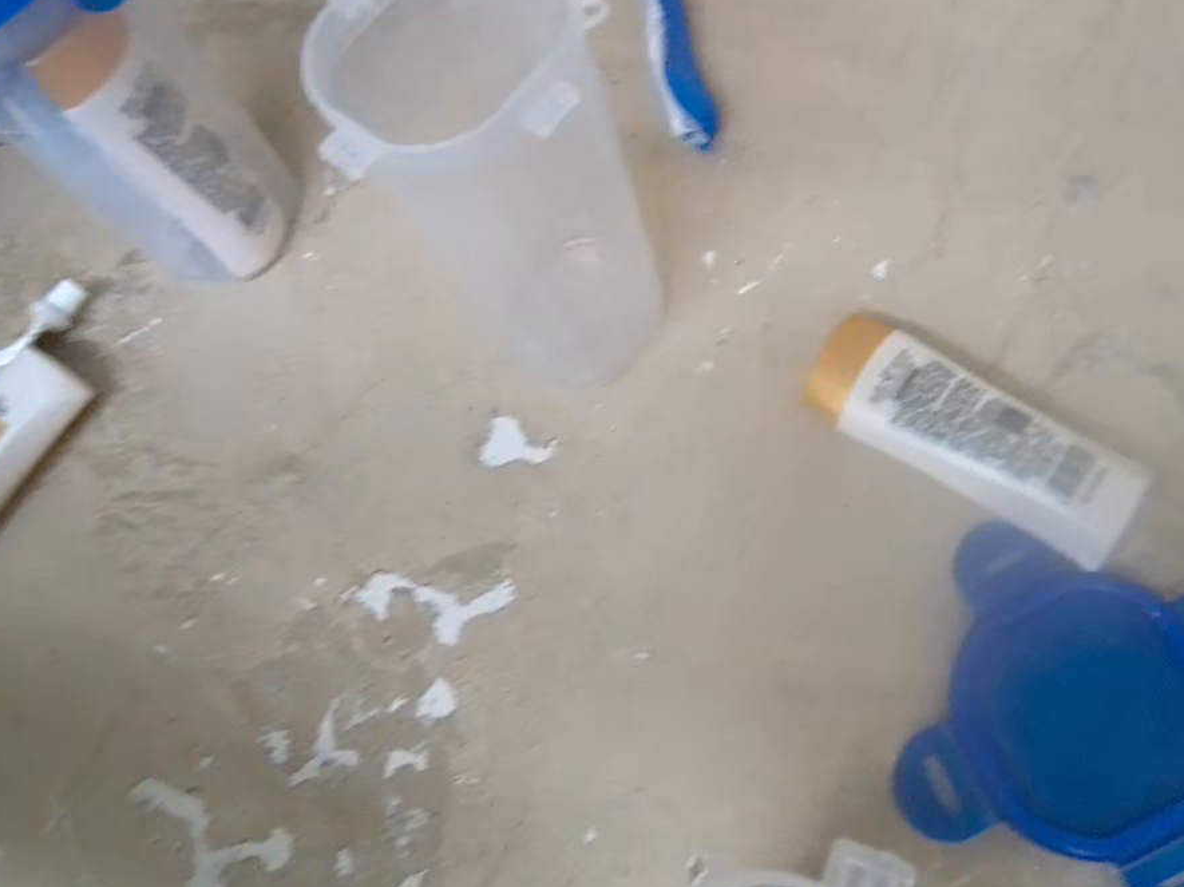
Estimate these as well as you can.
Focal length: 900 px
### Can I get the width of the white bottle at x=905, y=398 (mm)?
35

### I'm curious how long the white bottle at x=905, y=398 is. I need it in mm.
116

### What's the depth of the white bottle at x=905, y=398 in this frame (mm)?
317

